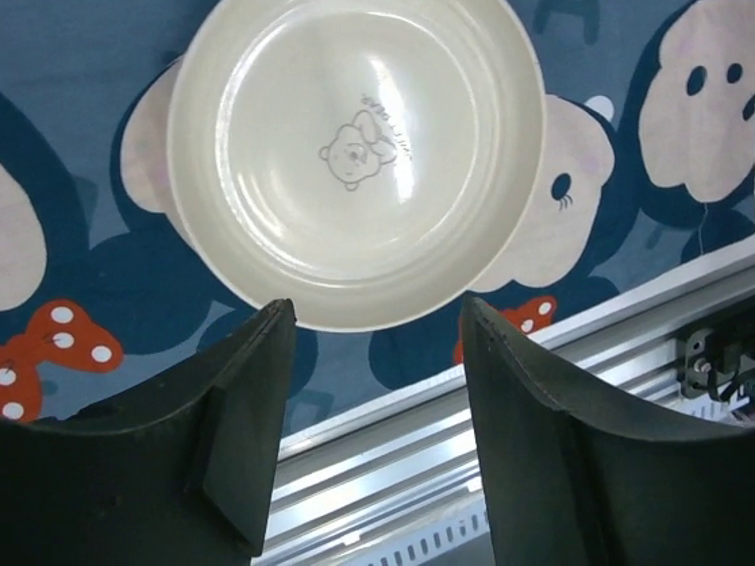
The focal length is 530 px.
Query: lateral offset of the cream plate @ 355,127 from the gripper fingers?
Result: 11 mm to the left.
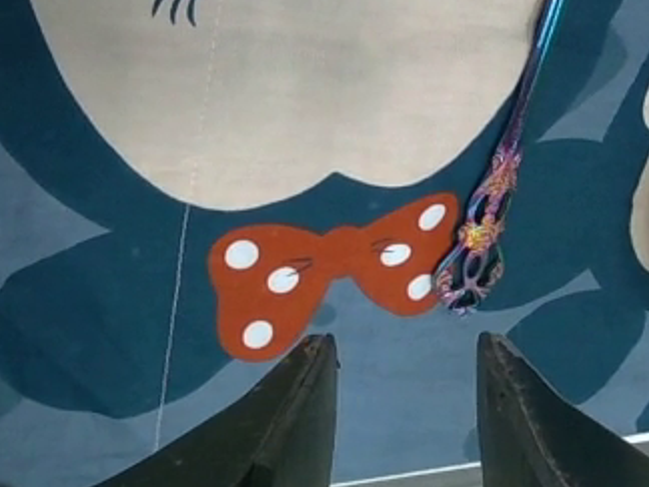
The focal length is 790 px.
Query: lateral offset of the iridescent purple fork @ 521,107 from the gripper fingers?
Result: 31 mm to the right.
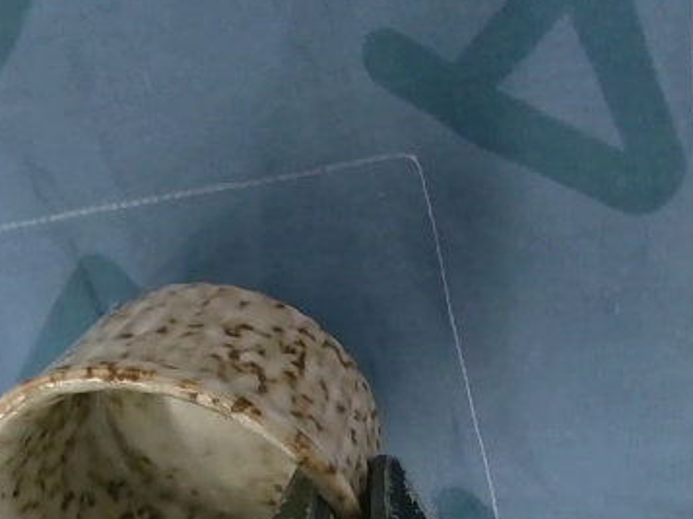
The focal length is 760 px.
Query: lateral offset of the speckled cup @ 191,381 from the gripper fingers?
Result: 24 mm to the left.
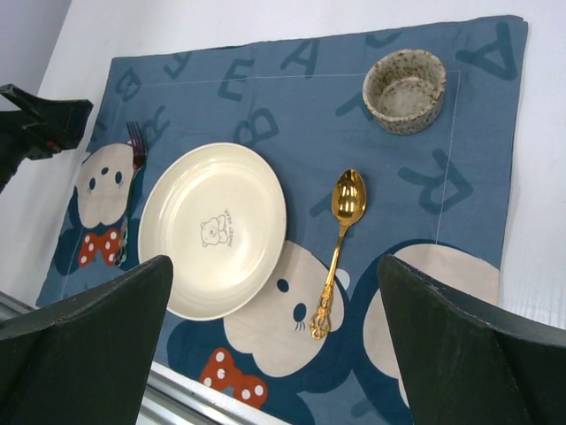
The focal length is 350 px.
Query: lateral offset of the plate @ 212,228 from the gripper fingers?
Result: 78 mm to the left.
